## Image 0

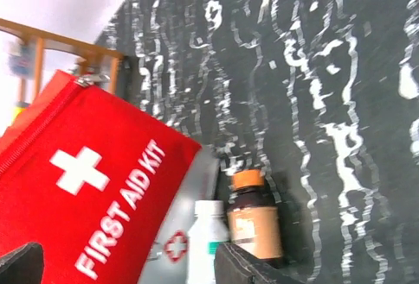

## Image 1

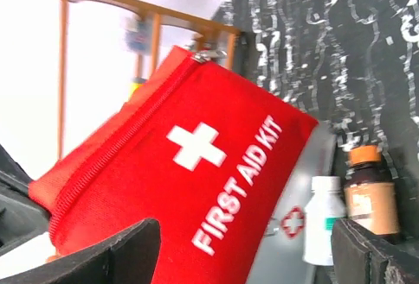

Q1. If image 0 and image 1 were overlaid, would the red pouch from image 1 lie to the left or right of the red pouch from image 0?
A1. Right.

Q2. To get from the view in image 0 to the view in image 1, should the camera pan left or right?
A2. Left.

